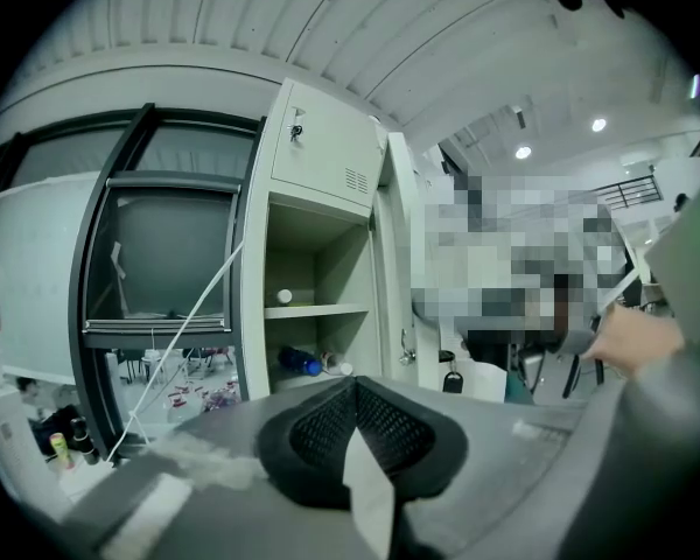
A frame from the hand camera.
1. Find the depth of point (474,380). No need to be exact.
0.68 m.
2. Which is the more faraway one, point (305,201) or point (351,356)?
Point (351,356).
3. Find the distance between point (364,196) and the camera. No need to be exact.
0.43 m.
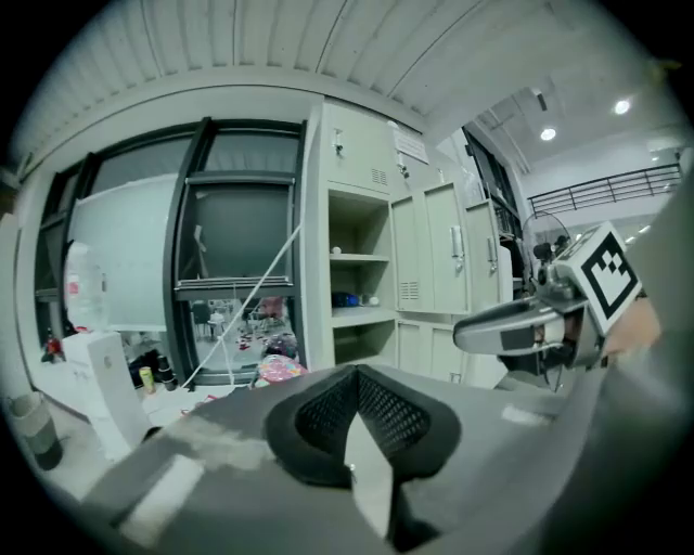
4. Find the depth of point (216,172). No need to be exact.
0.88 m.
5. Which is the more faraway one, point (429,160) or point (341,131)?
Point (429,160).
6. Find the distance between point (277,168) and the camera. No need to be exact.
1.18 m.
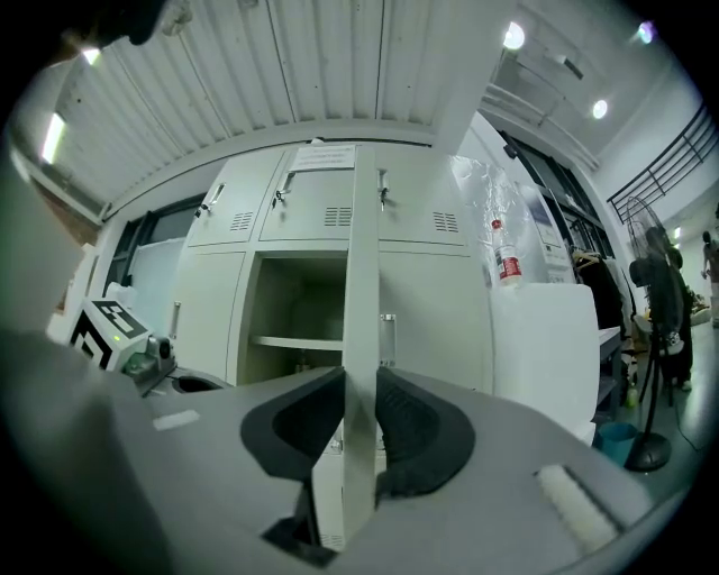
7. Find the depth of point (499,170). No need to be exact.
0.62 m.
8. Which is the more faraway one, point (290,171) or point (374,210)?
Point (290,171).
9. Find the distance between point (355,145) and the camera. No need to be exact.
0.51 m.
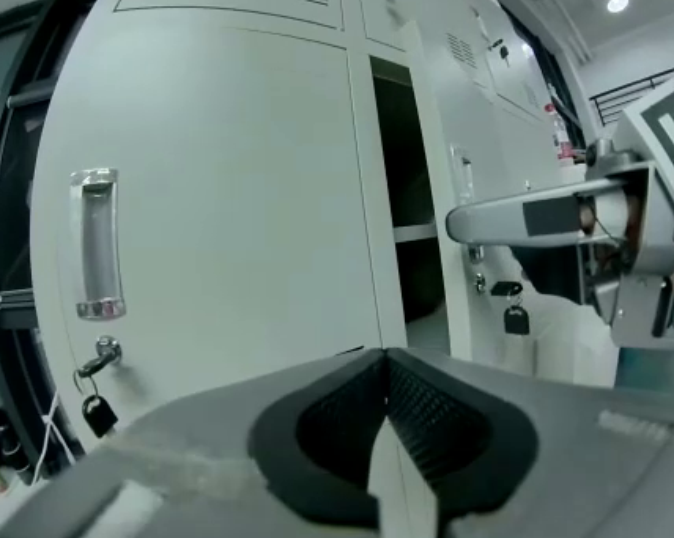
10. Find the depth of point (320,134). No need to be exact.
0.19 m.
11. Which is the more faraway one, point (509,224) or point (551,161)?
Point (551,161).
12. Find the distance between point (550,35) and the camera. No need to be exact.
2.00 m.
